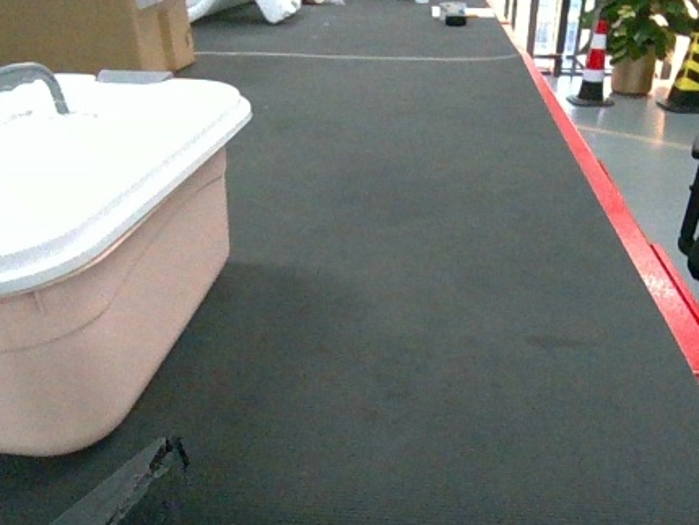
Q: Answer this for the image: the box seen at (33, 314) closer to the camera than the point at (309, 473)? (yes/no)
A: yes
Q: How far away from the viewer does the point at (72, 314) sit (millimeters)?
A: around 348 millimeters
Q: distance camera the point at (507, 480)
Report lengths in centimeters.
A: around 37.8 centimeters
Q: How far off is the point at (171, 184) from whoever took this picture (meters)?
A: around 0.414 meters
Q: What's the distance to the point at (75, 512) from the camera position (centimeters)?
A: around 8.3 centimeters
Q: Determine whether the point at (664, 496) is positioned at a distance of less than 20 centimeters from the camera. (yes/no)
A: no
